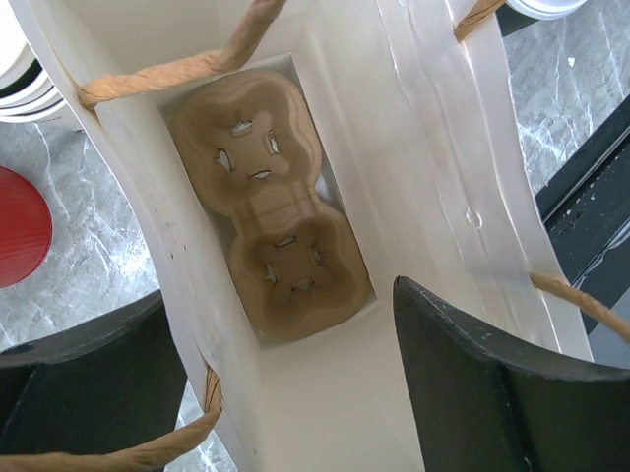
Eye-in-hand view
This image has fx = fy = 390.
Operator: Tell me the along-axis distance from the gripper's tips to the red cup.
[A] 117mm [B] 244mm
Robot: A
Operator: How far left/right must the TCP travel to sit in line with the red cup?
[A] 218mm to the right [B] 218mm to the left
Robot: B
